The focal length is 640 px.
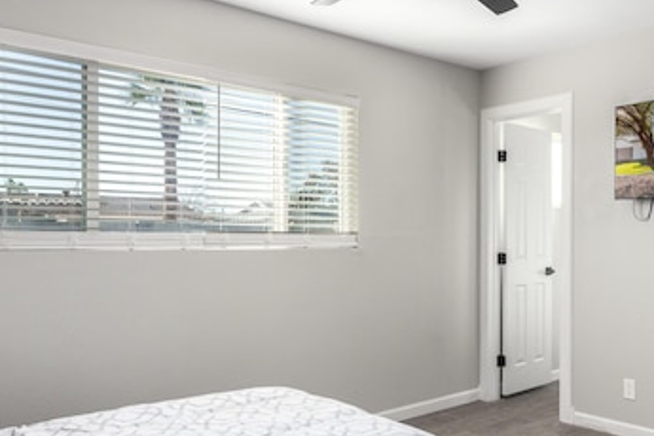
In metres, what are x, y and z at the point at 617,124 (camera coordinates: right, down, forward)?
(1.74, -0.56, 3.67)

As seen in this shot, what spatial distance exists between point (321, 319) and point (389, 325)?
0.54 metres

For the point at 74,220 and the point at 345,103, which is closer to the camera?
the point at 74,220

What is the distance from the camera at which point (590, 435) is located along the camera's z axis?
149 inches

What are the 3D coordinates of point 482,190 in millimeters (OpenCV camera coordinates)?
(1158, -204, 4623)

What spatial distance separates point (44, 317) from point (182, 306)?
631 millimetres

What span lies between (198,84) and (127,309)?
1.20 metres

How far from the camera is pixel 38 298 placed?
292 cm

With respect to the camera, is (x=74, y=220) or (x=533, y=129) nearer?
(x=74, y=220)

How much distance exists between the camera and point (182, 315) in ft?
10.8

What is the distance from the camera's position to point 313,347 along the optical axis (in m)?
3.76

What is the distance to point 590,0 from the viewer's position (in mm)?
3212

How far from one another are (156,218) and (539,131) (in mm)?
3165

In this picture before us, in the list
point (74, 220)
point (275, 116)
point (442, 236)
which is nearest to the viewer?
point (74, 220)

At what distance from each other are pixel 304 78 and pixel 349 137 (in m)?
0.47

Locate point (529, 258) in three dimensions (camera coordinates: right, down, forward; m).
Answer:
(1.62, 0.32, 4.92)

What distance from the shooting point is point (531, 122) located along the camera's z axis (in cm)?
524

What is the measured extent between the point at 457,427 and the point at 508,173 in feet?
6.22

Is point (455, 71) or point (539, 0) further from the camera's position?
point (455, 71)

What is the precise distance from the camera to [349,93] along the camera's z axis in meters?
3.96

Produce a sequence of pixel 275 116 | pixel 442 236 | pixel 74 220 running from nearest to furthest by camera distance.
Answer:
pixel 74 220 < pixel 275 116 < pixel 442 236

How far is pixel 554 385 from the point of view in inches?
198

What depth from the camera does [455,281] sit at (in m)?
4.49
